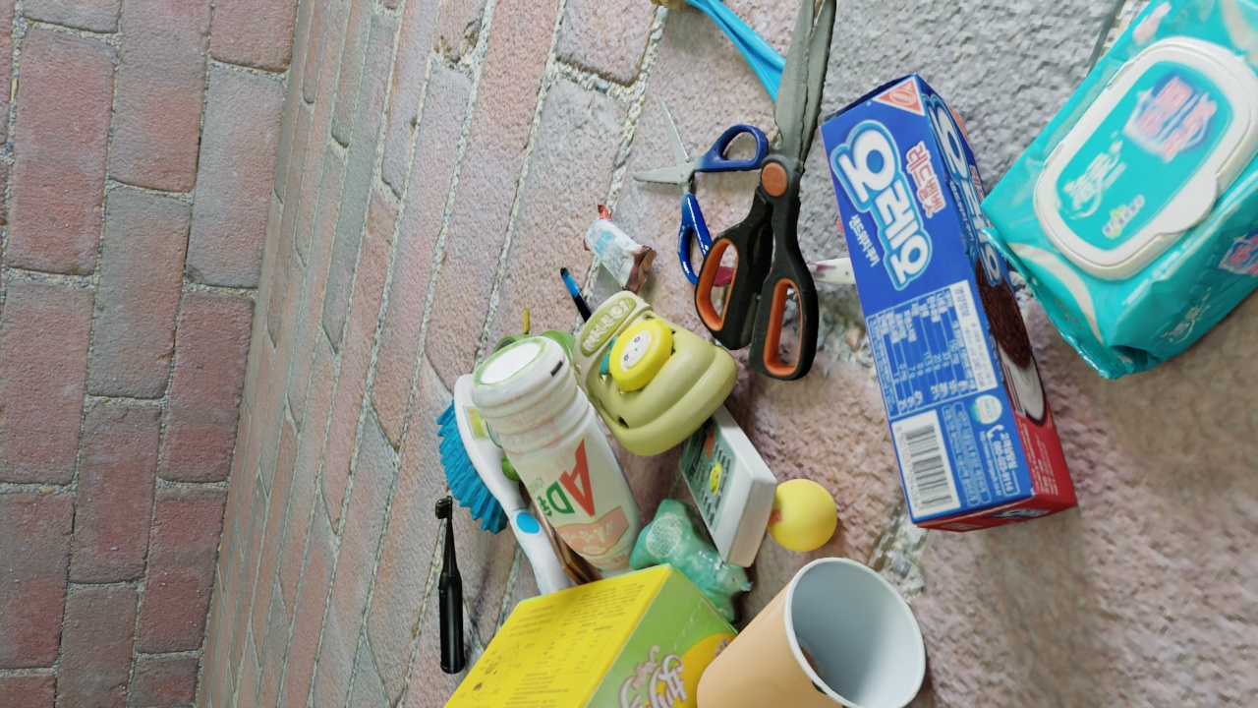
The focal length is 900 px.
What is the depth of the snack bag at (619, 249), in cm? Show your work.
Edge pixels: (589, 225), (646, 276)
Actual size across the line of sight ≈ 6.2 cm
Size in the image = √((646 − 589)² + (276 − 225)²) = 76 px
Depth = focal length × actual size ÷ size in the image = 900 × 6.2 ÷ 76 = 73.4 cm
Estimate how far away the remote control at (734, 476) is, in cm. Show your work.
Edge pixels: (688, 437), (752, 565)
Actual size across the line of sight ≈ 8.7 cm
Size in the image = √((752 − 688)² + (565 − 437)²) = 143 px
Depth = focal length × actual size ÷ size in the image = 900 × 8.7 ÷ 143 = 54.8 cm
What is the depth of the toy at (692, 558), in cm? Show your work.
Edge pixels: (641, 530), (750, 590)
Actual size across the line of sight ≈ 8.1 cm
Size in the image = √((750 − 641)² + (590 − 530)²) = 124 px
Depth = focal length × actual size ÷ size in the image = 900 × 8.1 ÷ 124 = 58.8 cm
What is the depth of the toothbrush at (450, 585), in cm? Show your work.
Edge pixels: (446, 496), (453, 674)
Actual size across the line of sight ≈ 18.2 cm
Size in the image = √((453 − 446)² + (674 − 496)²) = 178 px
Depth = focal length × actual size ÷ size in the image = 900 × 18.2 ÷ 178 = 92.0 cm
